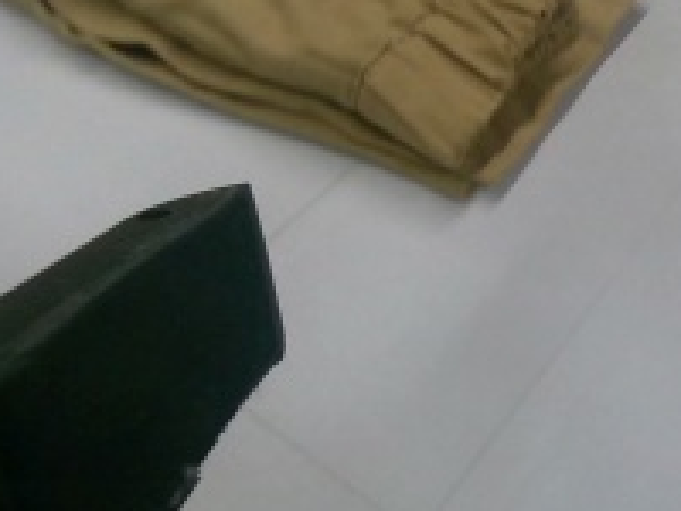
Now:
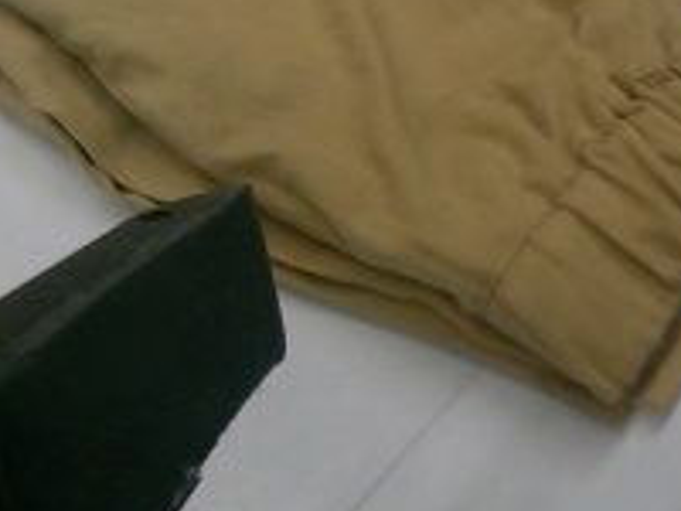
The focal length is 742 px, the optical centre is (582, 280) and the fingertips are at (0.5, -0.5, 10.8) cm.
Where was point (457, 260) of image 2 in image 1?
[333, 56]
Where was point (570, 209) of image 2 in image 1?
[421, 34]
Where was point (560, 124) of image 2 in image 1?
out of view
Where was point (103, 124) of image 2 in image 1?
out of view
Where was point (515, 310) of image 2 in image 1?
[377, 92]
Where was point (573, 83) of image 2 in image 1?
out of view
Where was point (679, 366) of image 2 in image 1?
[510, 157]
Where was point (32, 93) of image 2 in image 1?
out of view
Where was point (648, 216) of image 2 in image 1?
[478, 38]
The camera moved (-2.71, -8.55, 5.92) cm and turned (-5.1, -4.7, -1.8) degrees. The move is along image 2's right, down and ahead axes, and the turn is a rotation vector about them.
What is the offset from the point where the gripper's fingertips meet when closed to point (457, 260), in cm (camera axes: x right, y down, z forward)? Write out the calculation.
Same point in image 1: (333, 56)
Lens distortion: small
With the camera's turn undone = (333, 56) rotated by (5.1, 4.7, 1.8) degrees = (401, -19)
Shift in y = -19 − 260 = -279 px
Pixels from centre = -19 − 280 = -299 px
Depth = (focal length × move down − pixels from centre × move ahead) ÷ shift = (742 × (-8.55) − (-299) × 5.92) ÷ (-279) = (-6344.1 − (-1770.08)) ÷ (-279) = -4574.02 ÷ (-279) = 16.4 cm
Right of the camera = (x − centre x) × depth ÷ focal length = (457 − 582) × 16.4 ÷ 742 = -2.8 cm
Down from the camera = (y − centre y) × depth ÷ focal length = (260 − 280) × 16.4 ÷ 742 = -0.4 cm
From the fingertips = (right, down, depth) − fingertips = (-2.8, -0.4, 16.4) − (0.5, -0.5, 10.8) = (-3.3, 0.1, 5.6) cm
Would closing now pinch that exact spot? no
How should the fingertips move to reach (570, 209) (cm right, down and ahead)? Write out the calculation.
Same point in image 1: (421, 34)
Lens distortion: small
With the camera's turn undone = (421, 34) rotated by (5.1, 4.7, 1.8) degrees = (488, -42)
Shift in y = -42 − 209 = -251 px
Pixels from centre = -42 − 280 = -322 px
Depth = (focal length × move down − pixels from centre × move ahead) ÷ shift = (742 × (-8.55) − (-322) × 5.92) ÷ (-251) = (-6344.1 − (-1906.24)) ÷ (-251) = -4437.86 ÷ (-251) = 17.7 cm
Right of the camera = (x − centre x) × depth ÷ focal length = (570 − 582) × 17.7 ÷ 742 = -0.3 cm
Down from the camera = (y − centre y) × depth ÷ focal length = (209 − 280) × 17.7 ÷ 742 = -1.7 cm
From the fingertips = (right, down, depth) − fingertips = (-0.3, -1.7, 17.7) − (0.5, -0.5, 10.8) = (-0.8, -1.2, 6.9) cm
Would closing now pinch that exact spot? no
